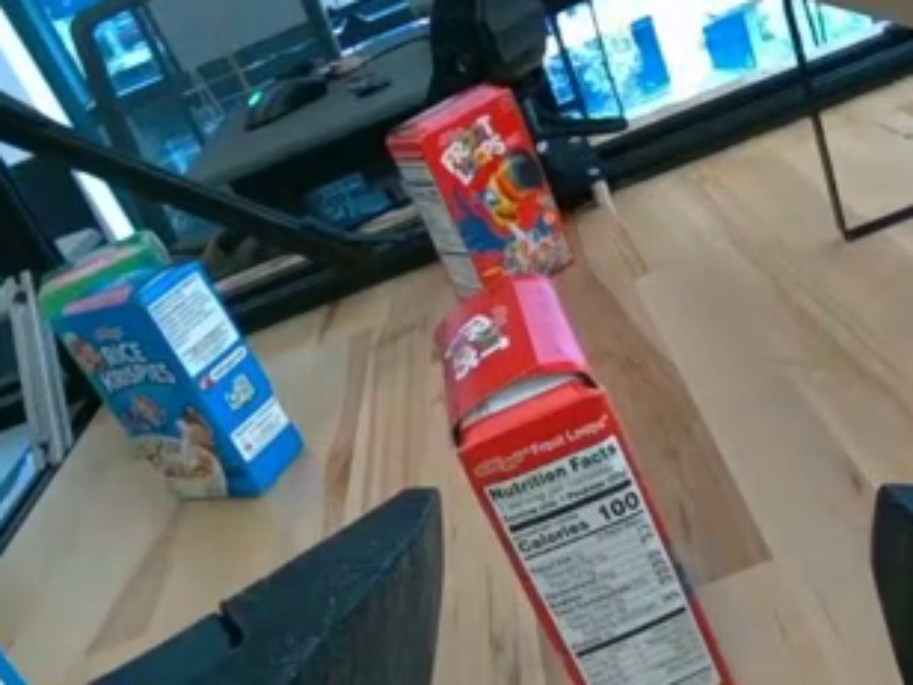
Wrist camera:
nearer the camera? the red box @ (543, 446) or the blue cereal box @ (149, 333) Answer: the red box
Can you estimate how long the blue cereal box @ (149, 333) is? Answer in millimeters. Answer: 129 millimeters
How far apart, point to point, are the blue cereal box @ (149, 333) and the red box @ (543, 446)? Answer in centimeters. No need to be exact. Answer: 31 centimeters
